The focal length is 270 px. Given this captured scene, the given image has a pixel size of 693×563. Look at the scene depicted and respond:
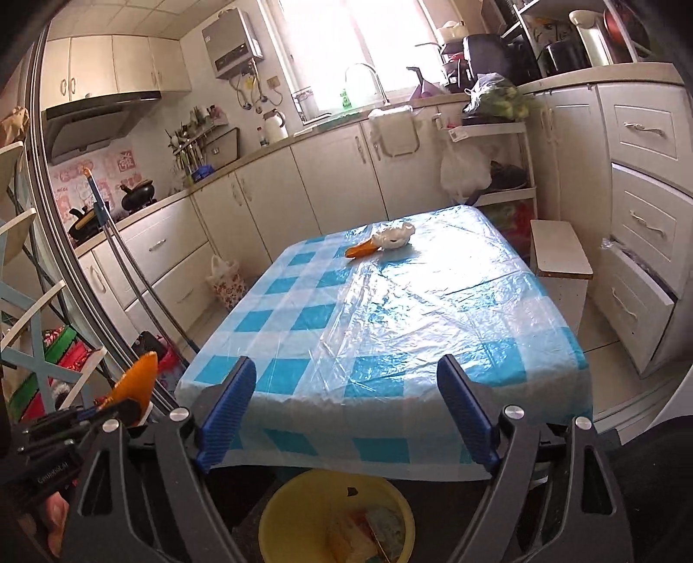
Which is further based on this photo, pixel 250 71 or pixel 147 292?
pixel 250 71

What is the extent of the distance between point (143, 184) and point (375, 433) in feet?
6.043

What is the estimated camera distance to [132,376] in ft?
0.457

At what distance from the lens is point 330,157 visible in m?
1.188

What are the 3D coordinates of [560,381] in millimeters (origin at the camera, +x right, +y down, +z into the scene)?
(188, 81, 167)

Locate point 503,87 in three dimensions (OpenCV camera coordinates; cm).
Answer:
(56.9, -73.0, 62.1)

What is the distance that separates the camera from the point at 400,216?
1.275m

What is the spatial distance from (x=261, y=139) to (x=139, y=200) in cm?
94.0

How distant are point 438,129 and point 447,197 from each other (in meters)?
0.337

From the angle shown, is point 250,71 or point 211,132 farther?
point 211,132

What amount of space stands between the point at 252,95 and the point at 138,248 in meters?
1.319

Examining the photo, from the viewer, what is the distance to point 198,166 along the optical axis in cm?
165.0

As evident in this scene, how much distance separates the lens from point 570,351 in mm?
176

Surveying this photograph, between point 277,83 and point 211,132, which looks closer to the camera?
point 277,83

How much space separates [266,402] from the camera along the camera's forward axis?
0.257 metres

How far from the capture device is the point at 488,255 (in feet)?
1.209

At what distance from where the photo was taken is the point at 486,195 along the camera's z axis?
0.884 m

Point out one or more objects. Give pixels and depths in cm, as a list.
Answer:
- yellow bin [299, 511]: 32.5 cm
- crumpled white tissue [395, 236]: 47.6 cm
- tabletop [433, 329]: 27.9 cm
